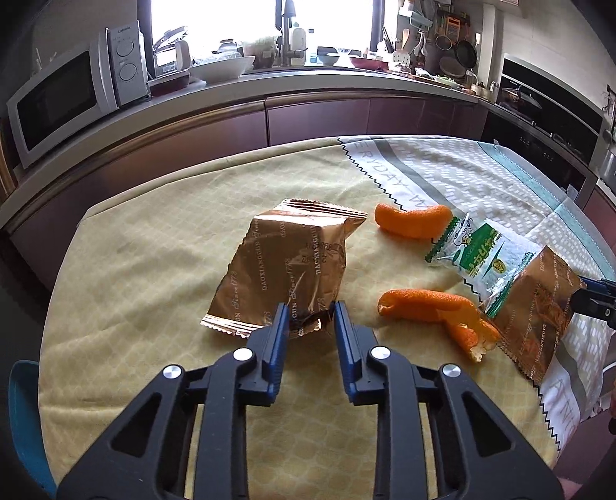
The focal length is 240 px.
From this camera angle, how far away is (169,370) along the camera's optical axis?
65 mm

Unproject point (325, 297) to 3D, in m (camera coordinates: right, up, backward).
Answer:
(0.008, -0.025, -0.122)

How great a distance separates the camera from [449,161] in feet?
0.998

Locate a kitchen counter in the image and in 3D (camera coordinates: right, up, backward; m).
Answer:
(308,85), at (-0.004, 0.390, -0.467)

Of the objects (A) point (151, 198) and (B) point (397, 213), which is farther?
(A) point (151, 198)

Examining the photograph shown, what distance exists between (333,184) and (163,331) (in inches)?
8.11

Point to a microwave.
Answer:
[69, 92]

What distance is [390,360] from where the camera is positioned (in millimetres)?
72

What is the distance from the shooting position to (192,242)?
17.8cm

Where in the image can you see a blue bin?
(23,423)

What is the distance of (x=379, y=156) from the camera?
29.4 centimetres

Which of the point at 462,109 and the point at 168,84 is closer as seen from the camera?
the point at 168,84

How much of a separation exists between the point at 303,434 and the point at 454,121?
4.460 ft

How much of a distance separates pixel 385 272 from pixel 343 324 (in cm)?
7.7

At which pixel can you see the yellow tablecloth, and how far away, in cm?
(154, 277), 15.2 cm

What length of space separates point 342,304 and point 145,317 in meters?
0.131

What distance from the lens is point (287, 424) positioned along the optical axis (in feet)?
0.311

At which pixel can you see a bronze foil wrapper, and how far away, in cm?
[285,269], 13.0 cm

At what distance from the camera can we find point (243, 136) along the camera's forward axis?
0.468 metres

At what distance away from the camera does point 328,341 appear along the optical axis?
12.8 cm

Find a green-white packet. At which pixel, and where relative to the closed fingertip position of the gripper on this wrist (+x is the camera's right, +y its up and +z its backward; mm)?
(481,258), offset (123, 28, -7)

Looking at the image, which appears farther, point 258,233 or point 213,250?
point 213,250

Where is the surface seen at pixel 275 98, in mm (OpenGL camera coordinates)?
(-79, 338, -452)
